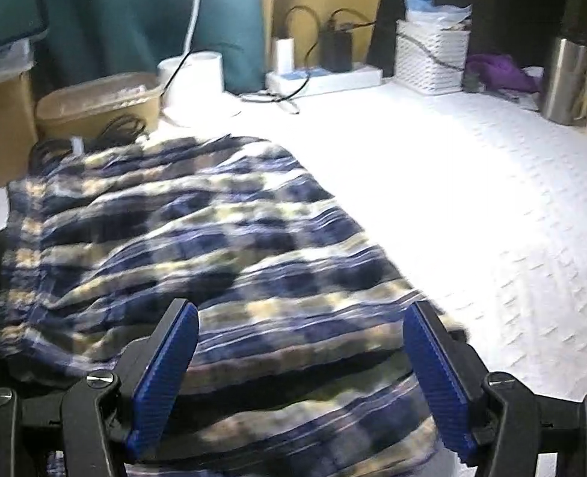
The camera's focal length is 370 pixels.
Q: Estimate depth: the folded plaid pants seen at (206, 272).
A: 0.211 meters
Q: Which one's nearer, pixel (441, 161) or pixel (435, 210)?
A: pixel (435, 210)
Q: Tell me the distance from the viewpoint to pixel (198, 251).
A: 0.222 meters
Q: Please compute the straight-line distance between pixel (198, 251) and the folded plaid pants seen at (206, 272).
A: 0.018 meters
